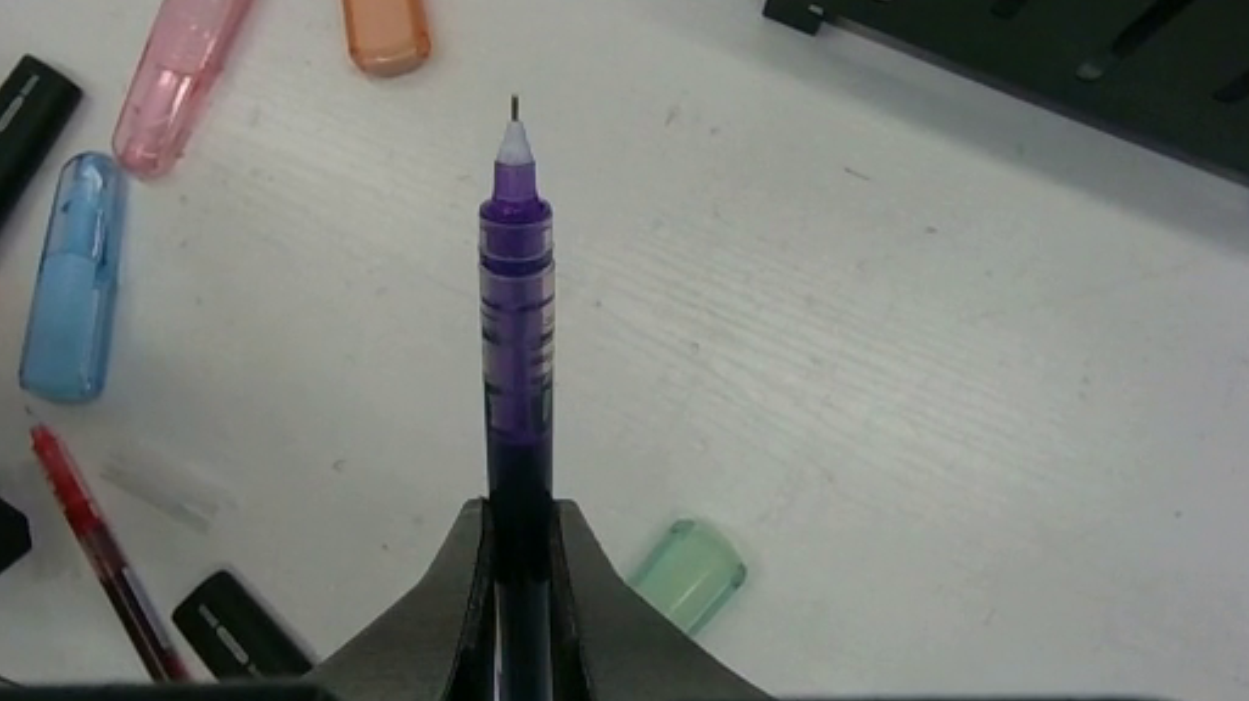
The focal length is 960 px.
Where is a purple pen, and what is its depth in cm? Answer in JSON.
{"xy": [512, 220], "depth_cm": 11.6}
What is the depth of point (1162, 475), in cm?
29.5
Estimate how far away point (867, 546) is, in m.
0.30
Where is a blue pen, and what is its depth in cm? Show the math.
Position in the image: (64, 361)
Endpoints: (58, 399), (99, 154)
Size in pixels = √((99 − 58)² + (399 − 154)²) = 248 px
Actual size ≈ 8.5 cm
Depth = focal length × actual size / size in pixels = 960 × 8.5 / 248 = 32.9 cm
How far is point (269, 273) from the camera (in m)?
0.33
